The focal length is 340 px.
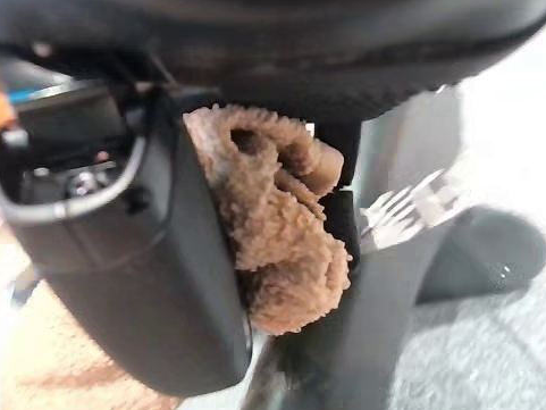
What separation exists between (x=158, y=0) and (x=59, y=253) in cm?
4.2

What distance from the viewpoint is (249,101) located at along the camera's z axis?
0.070m

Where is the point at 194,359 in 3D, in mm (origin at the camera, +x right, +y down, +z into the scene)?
(-19, 38, 81)

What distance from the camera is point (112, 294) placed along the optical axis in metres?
0.060

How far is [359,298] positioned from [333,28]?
9.9cm

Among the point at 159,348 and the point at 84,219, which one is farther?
the point at 159,348

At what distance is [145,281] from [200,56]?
0.039 m

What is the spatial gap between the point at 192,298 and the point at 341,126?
0.217ft

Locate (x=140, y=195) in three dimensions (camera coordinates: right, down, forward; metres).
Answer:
(-0.021, -0.001, 0.052)

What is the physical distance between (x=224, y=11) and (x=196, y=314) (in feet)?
0.180

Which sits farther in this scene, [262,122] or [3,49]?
[262,122]

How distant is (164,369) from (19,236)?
47mm

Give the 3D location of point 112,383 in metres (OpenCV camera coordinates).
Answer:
(-0.057, 0.063, 0.116)

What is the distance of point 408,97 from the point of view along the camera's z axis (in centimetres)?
7.0

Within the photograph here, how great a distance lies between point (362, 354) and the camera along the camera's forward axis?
120mm

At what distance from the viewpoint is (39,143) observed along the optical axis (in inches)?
2.21

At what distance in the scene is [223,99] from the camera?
2.93 inches

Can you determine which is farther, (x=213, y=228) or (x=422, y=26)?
(x=213, y=228)

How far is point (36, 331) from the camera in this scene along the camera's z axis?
0.122 m

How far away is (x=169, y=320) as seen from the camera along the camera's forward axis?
6.8 centimetres

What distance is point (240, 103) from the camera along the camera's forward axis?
0.247 ft
